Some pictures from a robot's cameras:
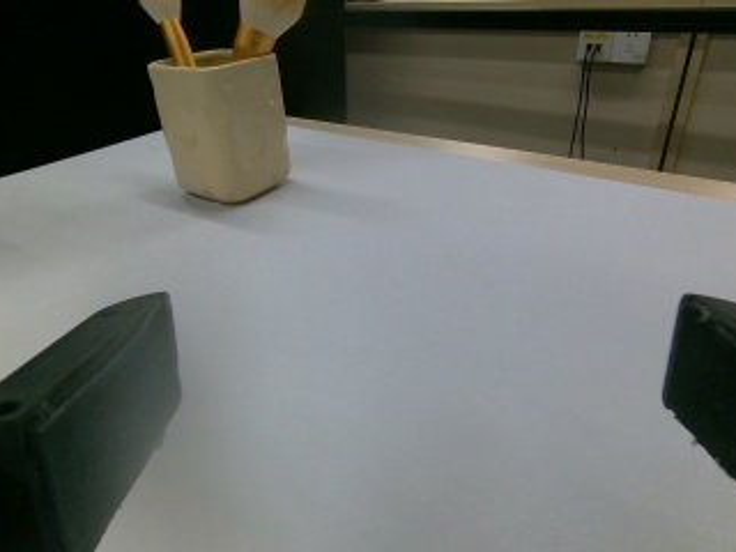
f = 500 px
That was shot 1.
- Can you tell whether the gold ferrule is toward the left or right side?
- left
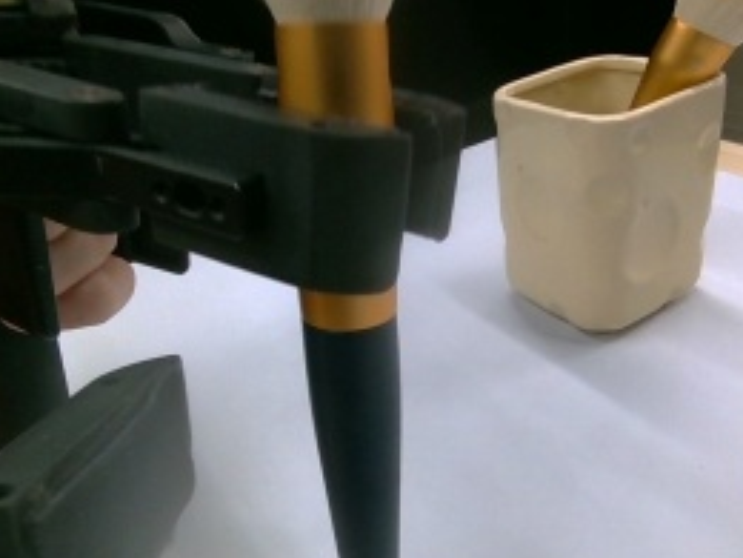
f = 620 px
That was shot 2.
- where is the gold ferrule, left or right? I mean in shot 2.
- right
